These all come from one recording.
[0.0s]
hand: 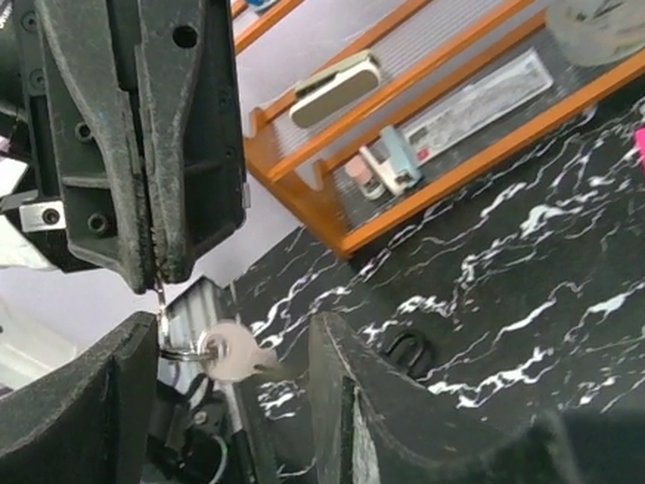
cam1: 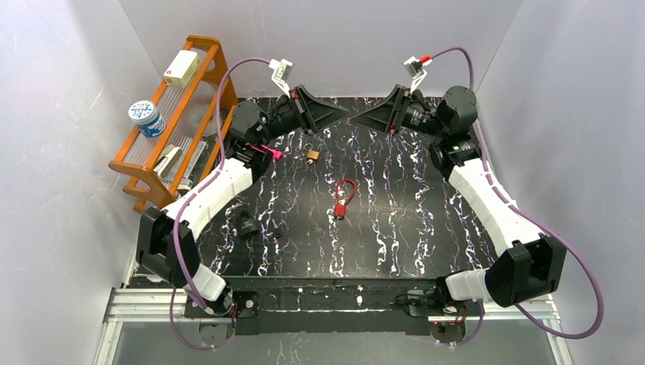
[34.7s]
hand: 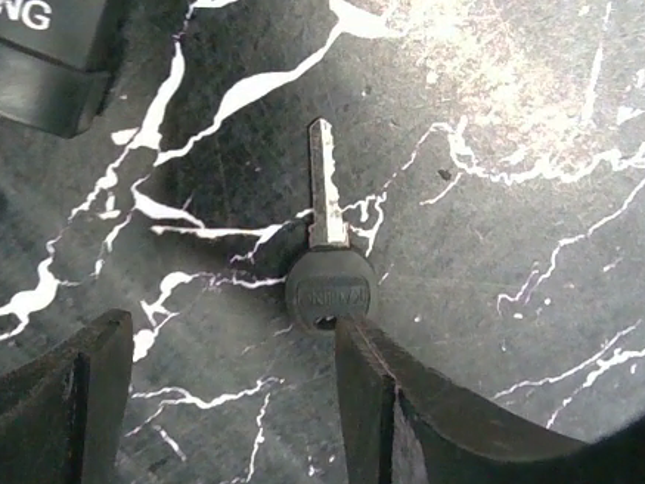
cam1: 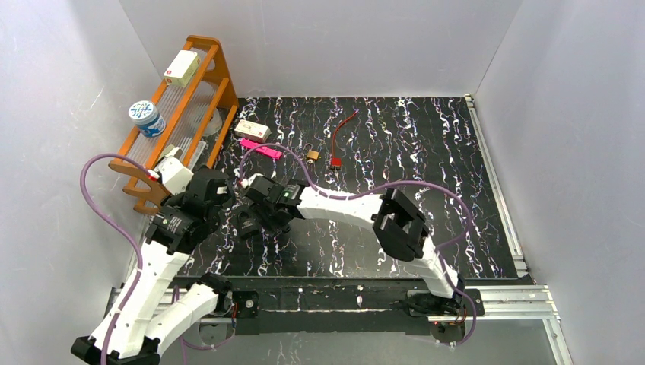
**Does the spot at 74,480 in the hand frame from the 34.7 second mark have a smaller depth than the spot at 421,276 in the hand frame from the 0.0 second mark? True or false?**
True

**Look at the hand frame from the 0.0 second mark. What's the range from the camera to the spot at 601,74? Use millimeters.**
678 mm

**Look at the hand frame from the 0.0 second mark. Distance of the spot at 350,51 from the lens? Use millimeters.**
734 mm

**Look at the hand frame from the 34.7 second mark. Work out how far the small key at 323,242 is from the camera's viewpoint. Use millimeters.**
184 mm

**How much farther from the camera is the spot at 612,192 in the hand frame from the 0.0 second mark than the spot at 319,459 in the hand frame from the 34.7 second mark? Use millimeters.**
393 mm

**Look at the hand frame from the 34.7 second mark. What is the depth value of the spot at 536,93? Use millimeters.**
171 mm

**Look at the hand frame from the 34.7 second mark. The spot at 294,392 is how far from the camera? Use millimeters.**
203 mm

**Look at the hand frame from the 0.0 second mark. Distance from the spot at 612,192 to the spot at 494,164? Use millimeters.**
131 mm

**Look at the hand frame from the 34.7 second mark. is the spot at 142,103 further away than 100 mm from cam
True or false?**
True

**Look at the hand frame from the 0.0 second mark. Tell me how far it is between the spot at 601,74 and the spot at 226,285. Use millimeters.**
544 mm

